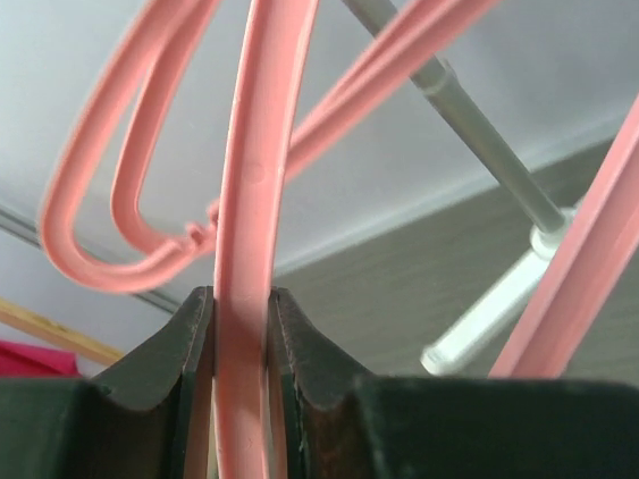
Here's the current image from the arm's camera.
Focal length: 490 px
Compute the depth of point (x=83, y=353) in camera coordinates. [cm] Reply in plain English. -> From the viewpoint of this photo, point (x=83, y=353) is 70.7 cm away.
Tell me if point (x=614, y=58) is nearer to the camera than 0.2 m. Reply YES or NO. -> NO
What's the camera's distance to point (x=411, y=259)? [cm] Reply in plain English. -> The range from the camera to point (x=411, y=259) is 65.3 cm.
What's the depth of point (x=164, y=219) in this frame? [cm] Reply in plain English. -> Looking through the camera, point (x=164, y=219) is about 77.2 cm away.
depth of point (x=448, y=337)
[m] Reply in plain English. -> Measured from the camera, point (x=448, y=337) is 0.536 m away.
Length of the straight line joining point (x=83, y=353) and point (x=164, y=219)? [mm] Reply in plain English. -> Going straight from point (x=83, y=353) to point (x=164, y=219) covers 242 mm.
